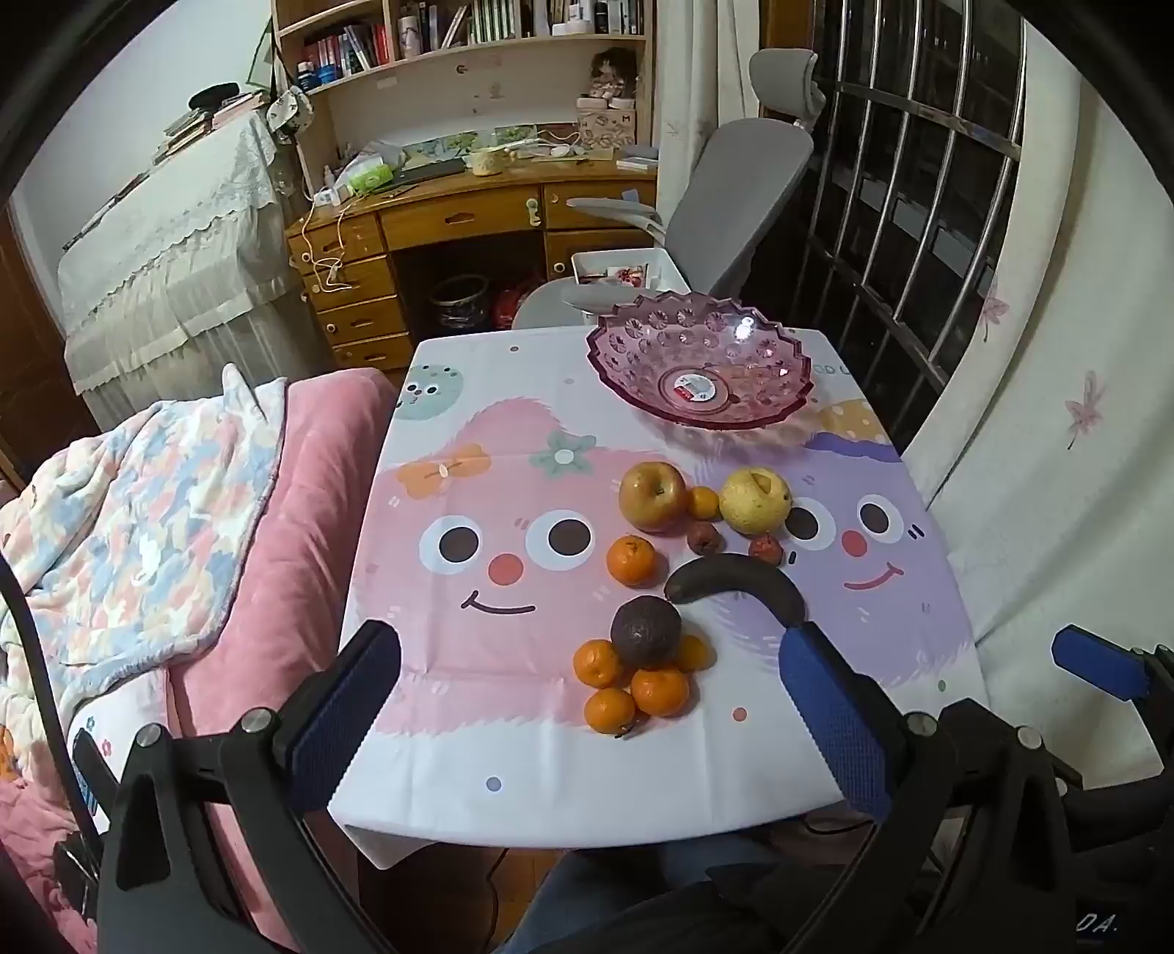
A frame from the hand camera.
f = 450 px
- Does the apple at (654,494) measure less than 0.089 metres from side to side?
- Yes.
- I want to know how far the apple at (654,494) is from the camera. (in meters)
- 0.407 metres.
